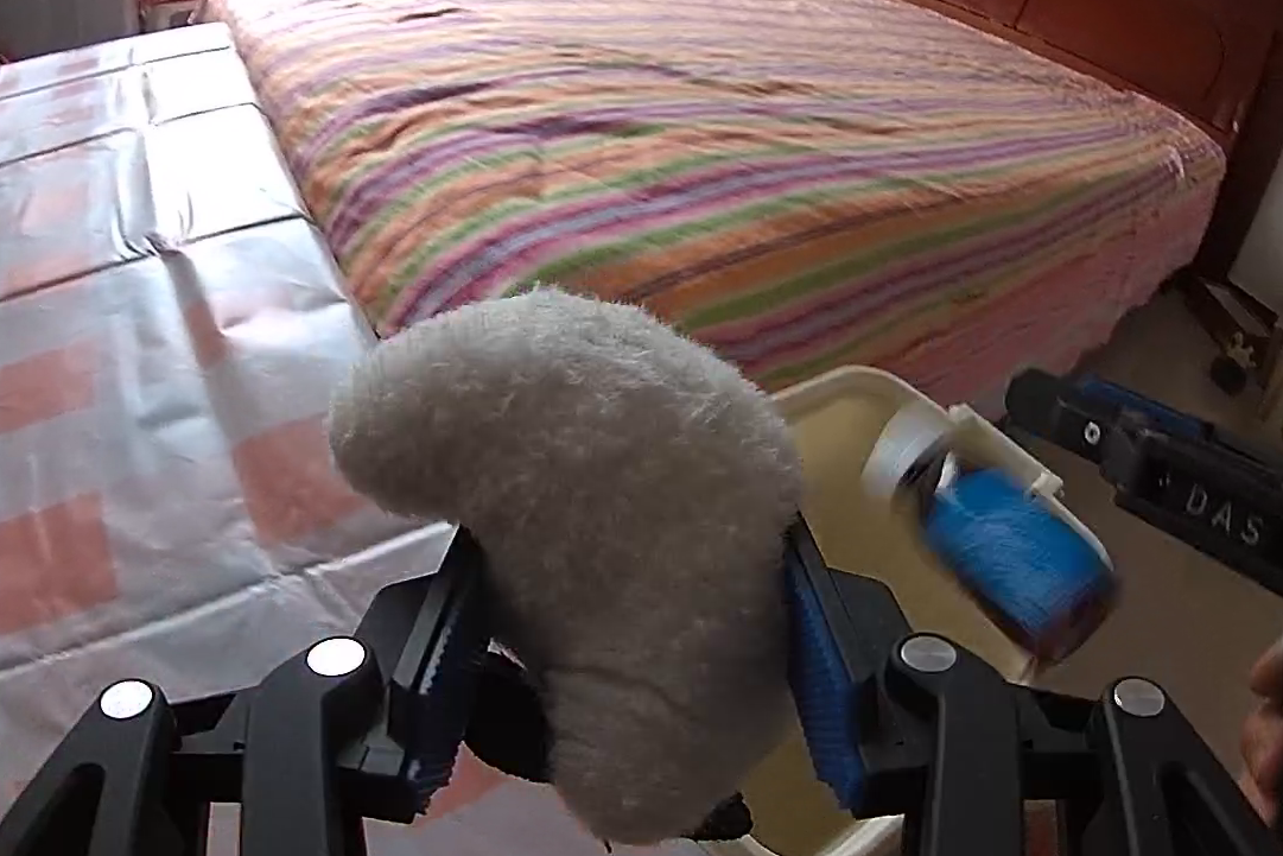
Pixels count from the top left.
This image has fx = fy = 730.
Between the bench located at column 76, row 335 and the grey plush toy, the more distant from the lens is the bench.
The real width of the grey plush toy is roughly 5 cm.
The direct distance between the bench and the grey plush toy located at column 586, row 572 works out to 33 cm.
